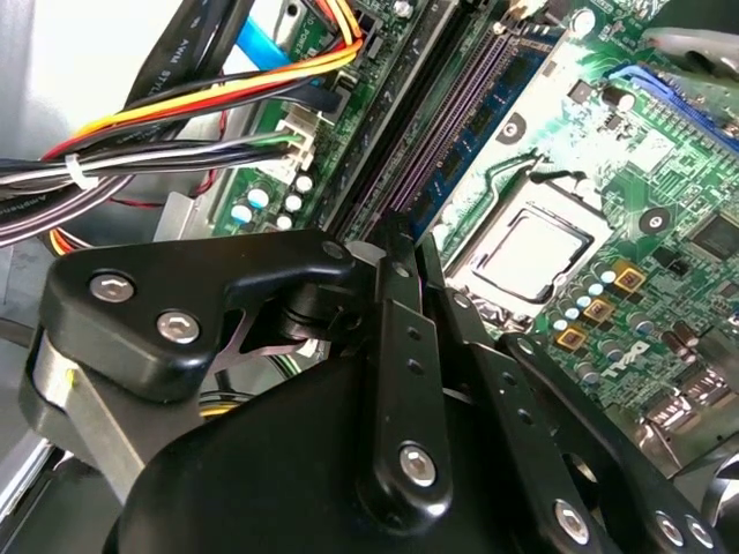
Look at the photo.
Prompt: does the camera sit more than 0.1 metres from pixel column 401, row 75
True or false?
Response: true

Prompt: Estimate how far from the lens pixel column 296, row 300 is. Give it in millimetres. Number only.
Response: 111

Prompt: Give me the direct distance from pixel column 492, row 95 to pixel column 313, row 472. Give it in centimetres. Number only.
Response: 13.2

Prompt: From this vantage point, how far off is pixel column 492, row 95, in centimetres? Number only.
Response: 15.1

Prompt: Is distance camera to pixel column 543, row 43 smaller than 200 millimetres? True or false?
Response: true

